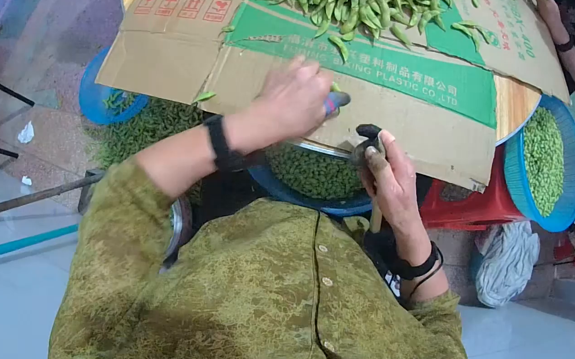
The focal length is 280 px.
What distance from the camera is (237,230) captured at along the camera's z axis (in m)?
0.42

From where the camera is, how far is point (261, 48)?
0.40 m

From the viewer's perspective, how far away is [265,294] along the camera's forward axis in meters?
0.23

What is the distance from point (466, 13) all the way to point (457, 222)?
2.812ft

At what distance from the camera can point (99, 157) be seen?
3.589 feet

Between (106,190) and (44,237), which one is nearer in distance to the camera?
(106,190)

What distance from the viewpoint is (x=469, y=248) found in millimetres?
1054

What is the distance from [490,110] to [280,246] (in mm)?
429

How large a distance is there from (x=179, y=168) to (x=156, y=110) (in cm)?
97.7

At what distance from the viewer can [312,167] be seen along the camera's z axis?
0.61 meters

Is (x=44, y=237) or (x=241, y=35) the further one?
(x=44, y=237)

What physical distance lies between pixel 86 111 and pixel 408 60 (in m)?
1.45

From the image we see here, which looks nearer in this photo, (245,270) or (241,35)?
(245,270)

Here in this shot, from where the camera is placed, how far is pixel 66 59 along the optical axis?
3.828 ft

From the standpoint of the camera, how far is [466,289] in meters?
1.00

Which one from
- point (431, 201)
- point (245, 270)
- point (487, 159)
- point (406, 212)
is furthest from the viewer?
point (431, 201)

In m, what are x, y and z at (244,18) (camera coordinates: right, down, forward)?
(-0.069, -0.263, 0.401)

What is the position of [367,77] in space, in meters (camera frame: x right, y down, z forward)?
(0.125, -0.154, 0.397)

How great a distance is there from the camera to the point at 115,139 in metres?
1.11

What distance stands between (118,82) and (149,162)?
212 millimetres

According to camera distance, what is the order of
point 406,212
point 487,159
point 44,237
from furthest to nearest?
point 44,237, point 487,159, point 406,212

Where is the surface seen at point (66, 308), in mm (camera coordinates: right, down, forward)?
(-169, 108, 149)

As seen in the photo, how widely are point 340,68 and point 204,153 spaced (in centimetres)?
24.5
